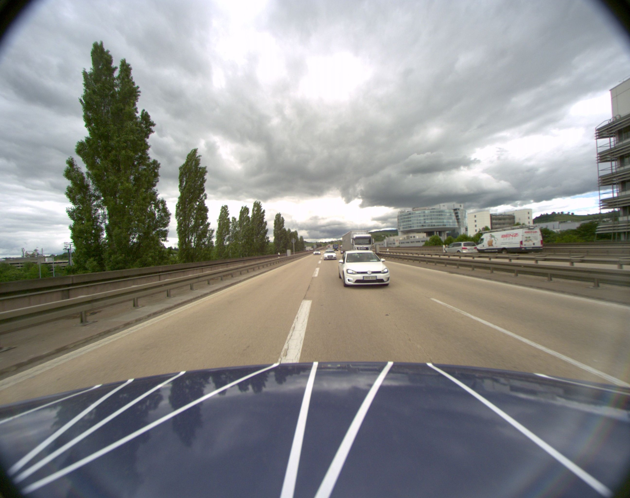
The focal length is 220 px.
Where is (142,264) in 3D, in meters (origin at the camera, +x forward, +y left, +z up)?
(18.26, 14.31, -1.10)

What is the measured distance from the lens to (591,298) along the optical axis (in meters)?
6.09

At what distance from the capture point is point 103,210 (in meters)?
18.0

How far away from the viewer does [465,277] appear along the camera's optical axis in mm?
11108

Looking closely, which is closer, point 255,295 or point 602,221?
point 255,295

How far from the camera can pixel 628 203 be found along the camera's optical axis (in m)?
36.0

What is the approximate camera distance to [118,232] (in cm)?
1689

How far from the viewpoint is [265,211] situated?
59.9 metres

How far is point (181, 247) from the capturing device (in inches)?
1077

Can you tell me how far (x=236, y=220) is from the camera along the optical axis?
131ft

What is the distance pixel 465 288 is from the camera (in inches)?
334

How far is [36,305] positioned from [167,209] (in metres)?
19.6

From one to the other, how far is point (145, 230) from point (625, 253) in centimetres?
3822

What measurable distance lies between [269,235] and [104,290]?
54205mm

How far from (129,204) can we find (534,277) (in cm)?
2564

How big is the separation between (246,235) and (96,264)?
108ft

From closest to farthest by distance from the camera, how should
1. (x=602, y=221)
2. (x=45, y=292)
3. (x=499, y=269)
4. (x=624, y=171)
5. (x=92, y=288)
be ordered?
(x=45, y=292) → (x=92, y=288) → (x=499, y=269) → (x=624, y=171) → (x=602, y=221)

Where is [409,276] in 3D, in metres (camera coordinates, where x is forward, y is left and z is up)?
(12.37, -5.24, -1.38)

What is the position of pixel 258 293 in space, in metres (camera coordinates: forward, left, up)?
(8.78, 2.30, -1.66)

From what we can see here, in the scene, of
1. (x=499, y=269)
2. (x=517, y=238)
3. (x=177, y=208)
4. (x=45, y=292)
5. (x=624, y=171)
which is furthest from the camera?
(x=624, y=171)

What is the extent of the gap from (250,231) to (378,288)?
42615 millimetres

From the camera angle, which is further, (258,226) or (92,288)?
(258,226)

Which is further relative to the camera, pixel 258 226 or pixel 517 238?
pixel 258 226
